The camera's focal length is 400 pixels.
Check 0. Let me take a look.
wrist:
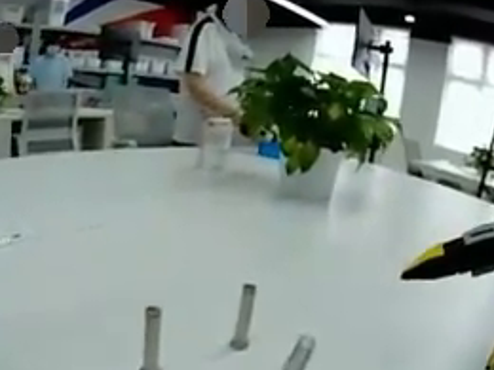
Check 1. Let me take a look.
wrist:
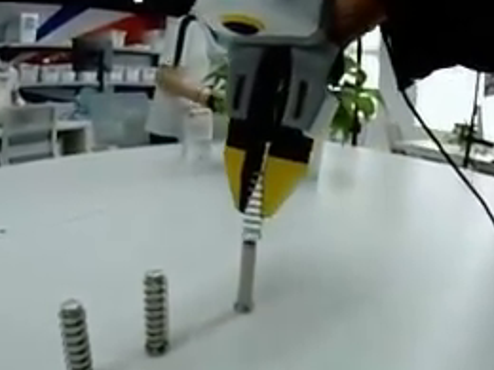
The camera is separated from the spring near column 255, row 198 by 29.8 centimeters.
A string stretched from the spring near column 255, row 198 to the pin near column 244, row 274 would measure 6.2 centimeters.
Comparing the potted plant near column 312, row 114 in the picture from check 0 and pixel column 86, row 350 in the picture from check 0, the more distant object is the potted plant near column 312, row 114 in the picture from check 0.
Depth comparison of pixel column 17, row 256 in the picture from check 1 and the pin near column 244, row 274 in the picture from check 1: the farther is pixel column 17, row 256 in the picture from check 1.
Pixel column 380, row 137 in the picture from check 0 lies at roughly 92.6 centimeters from the camera.
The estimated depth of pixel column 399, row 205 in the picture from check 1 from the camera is 77.4 centimeters.
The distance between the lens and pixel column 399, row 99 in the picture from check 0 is 532.3 centimeters.
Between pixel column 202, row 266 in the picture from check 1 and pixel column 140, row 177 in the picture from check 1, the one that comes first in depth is pixel column 202, row 266 in the picture from check 1.
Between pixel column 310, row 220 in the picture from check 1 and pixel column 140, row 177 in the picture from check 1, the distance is 42.5 centimeters.
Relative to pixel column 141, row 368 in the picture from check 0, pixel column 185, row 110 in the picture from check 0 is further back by 156.3 centimeters.
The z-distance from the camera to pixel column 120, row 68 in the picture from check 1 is 531.4 centimeters.
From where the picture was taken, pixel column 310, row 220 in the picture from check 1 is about 60.4 centimeters away.
